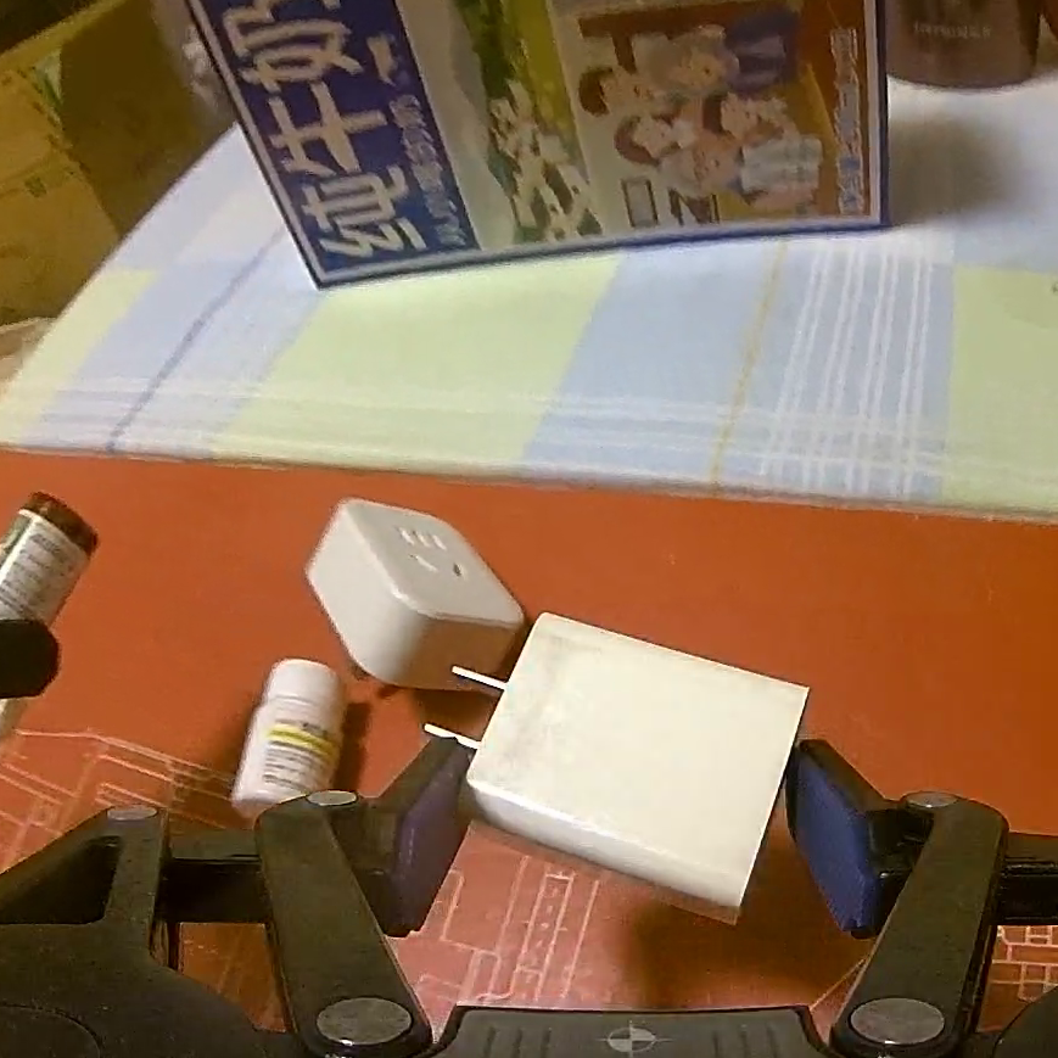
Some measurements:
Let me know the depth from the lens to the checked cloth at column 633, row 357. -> about 35.3 centimeters
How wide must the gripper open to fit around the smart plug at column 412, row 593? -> about 6.1 centimeters
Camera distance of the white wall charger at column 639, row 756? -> about 12.9 centimeters
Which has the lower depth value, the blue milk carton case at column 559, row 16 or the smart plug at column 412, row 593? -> the smart plug
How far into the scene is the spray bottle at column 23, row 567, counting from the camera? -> about 18.4 centimeters
